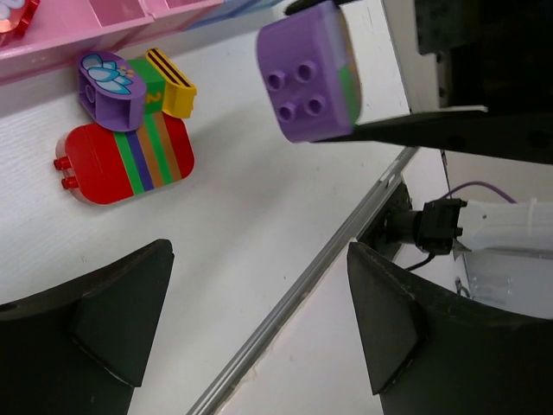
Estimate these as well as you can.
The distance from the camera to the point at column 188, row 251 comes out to 14.2 inches.
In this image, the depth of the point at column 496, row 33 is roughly 6.1 inches.
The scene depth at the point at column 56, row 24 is 10.6 inches.
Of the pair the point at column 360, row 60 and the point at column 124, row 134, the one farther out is the point at column 360, row 60.
